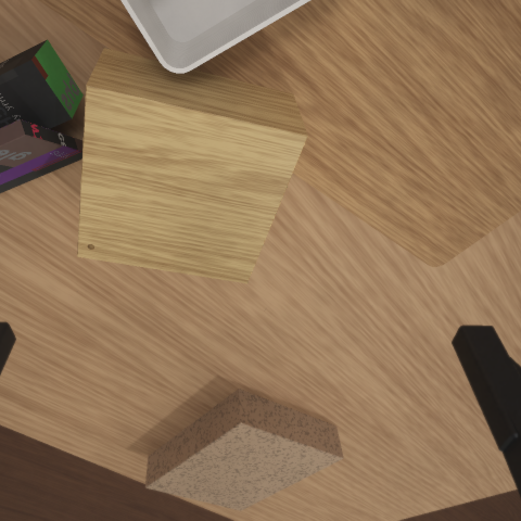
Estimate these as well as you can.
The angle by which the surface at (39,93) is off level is 0 deg.
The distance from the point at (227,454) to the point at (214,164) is 0.40 metres.
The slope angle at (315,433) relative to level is 90 deg.
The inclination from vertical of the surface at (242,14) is 1 deg.
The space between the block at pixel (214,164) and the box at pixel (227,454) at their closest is 0.23 metres.
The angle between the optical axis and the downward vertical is 43 deg.
